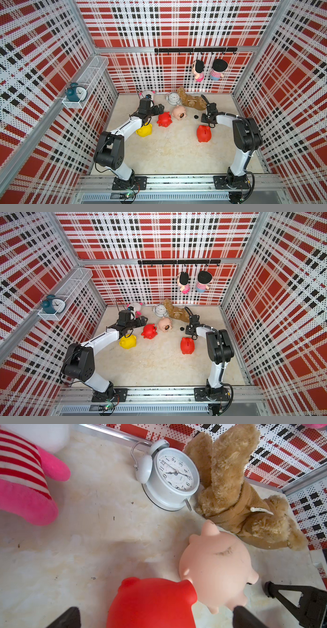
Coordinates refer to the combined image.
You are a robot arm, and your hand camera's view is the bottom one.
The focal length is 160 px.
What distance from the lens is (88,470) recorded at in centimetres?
27.8

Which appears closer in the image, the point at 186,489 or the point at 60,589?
the point at 60,589

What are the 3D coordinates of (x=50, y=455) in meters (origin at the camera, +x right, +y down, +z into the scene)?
(-0.152, -0.088, 0.204)

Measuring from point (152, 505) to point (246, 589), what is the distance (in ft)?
0.893

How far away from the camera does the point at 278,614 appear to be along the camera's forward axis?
15.31 inches

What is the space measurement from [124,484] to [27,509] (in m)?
0.166

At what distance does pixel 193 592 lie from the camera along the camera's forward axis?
0.184m

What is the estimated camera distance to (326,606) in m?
0.288

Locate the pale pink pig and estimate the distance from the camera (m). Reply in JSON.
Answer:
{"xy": [218, 568], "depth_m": 0.230}

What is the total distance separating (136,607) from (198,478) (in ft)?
0.858

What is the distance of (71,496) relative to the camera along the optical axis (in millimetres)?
247

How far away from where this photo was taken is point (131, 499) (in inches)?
11.87

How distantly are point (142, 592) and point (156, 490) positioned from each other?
189 millimetres

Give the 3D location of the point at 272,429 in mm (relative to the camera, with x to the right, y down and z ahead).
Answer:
(302, -253, 460)

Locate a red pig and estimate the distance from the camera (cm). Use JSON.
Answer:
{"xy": [152, 624], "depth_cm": 14.8}

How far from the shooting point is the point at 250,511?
31.9cm

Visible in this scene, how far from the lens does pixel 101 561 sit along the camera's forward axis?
0.773 ft

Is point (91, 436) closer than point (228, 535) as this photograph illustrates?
No
